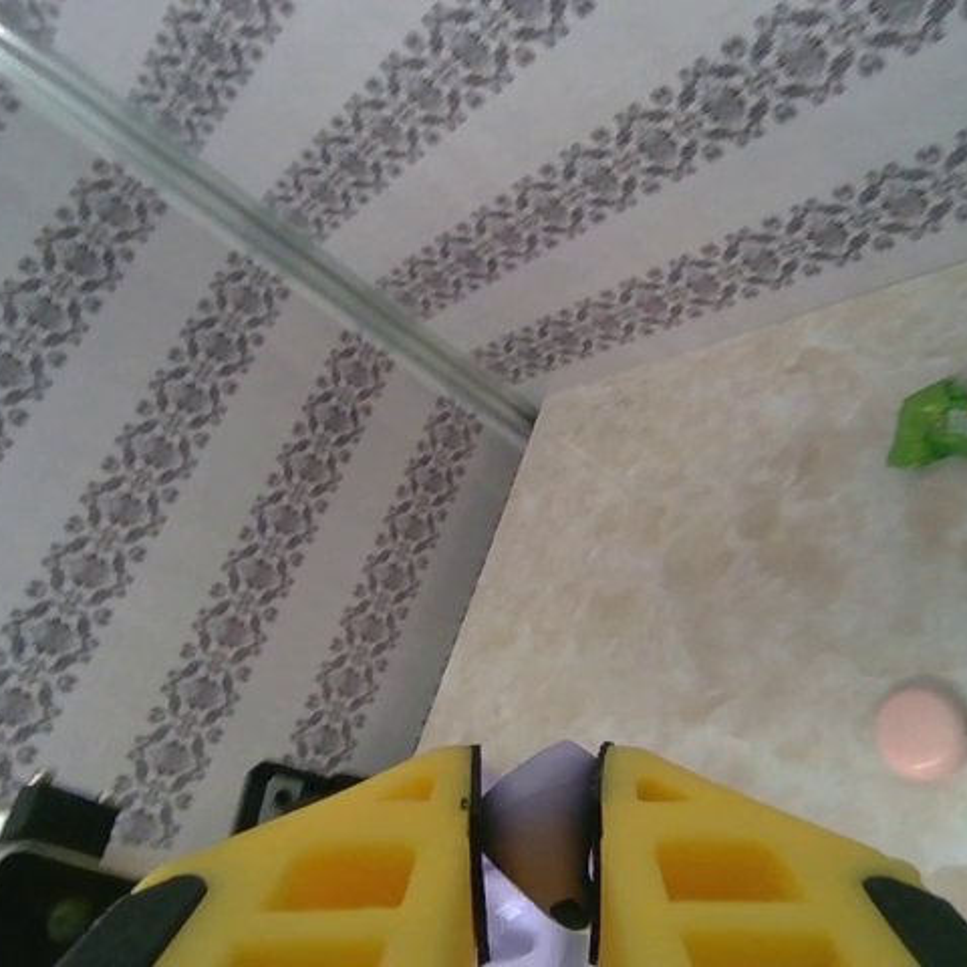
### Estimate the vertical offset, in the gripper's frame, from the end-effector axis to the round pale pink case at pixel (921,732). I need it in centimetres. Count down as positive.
+22.2

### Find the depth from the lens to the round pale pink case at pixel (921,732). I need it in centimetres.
41.5

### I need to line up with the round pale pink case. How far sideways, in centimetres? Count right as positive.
+20.5

